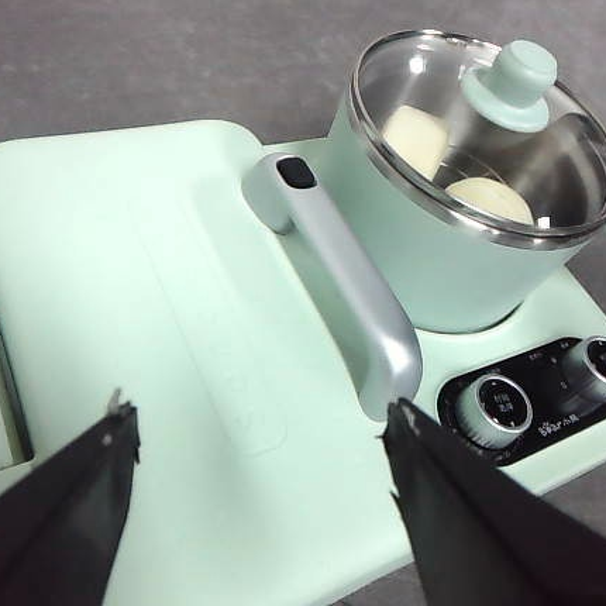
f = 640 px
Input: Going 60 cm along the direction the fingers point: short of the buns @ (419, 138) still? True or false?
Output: False.
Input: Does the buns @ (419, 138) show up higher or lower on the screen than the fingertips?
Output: Higher.
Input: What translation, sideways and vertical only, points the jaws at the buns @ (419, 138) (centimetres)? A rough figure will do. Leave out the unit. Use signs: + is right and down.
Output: (+9, -1)
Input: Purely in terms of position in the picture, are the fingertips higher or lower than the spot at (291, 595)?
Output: Higher.
